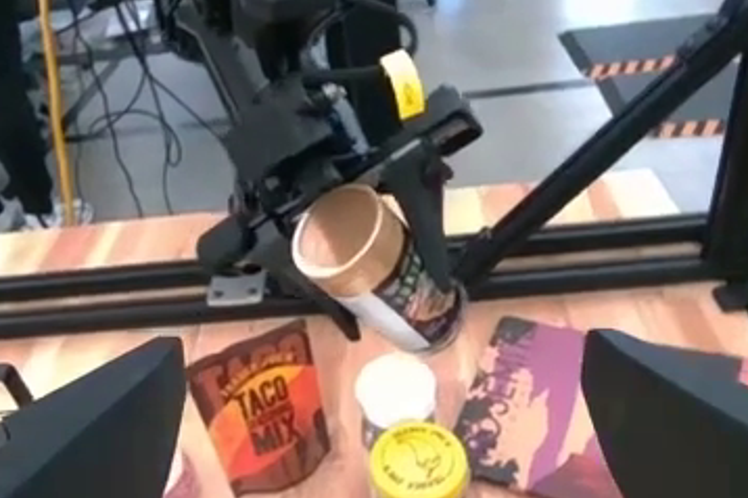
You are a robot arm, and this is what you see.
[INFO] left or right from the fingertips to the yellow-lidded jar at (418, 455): right
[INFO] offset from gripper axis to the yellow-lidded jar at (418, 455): right 0.03 metres, then down 0.16 metres
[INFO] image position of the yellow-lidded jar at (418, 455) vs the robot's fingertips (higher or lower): lower
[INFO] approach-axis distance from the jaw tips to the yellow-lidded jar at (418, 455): 0.19 metres
